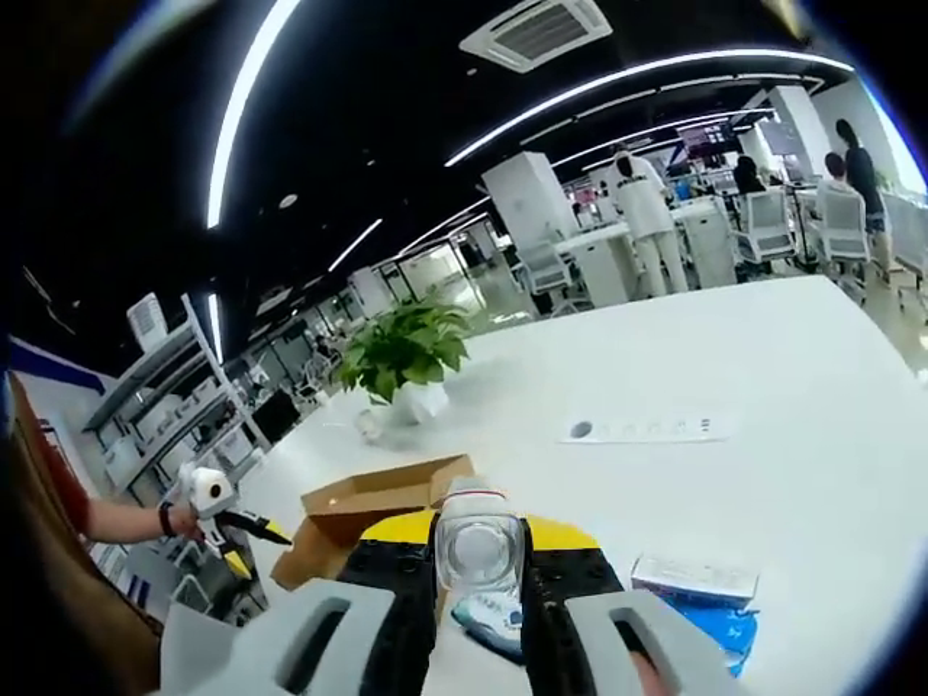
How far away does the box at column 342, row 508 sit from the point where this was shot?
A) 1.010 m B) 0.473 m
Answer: B
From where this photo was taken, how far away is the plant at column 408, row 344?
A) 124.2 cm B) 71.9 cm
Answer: B
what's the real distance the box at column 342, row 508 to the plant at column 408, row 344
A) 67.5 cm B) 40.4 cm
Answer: B
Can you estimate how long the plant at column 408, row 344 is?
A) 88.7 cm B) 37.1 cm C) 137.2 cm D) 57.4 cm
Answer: B
